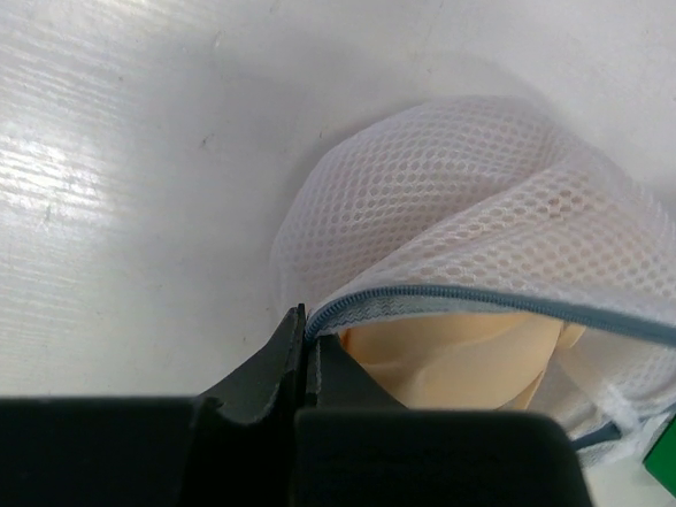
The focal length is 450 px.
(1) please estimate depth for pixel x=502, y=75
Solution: 22.2 centimeters.
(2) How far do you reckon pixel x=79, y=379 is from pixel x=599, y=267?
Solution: 22.3 centimeters.
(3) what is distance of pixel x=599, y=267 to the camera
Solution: 13.1 centimeters.
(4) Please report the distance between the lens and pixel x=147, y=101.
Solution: 17.6 centimeters.
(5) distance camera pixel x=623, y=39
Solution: 23.7 centimeters.
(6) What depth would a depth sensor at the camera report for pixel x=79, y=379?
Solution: 21.1 centimeters.
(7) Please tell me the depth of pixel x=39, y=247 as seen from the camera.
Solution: 18.3 centimeters.
